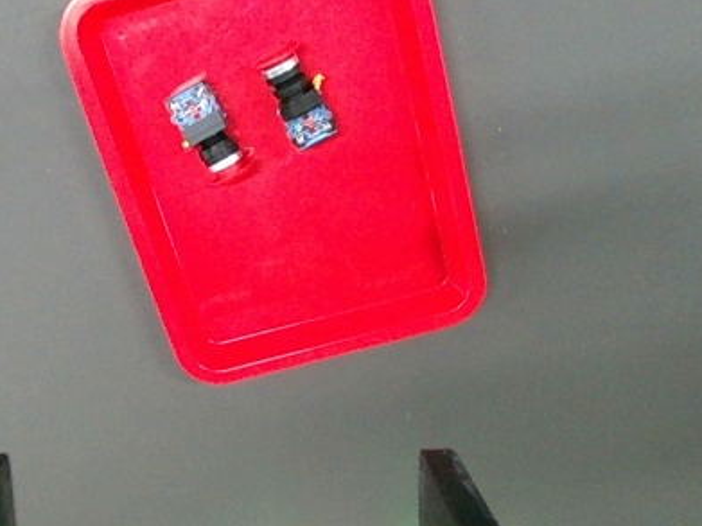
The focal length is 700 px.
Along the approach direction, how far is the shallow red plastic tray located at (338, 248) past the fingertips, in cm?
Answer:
41.3
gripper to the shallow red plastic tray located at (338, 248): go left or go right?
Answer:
right
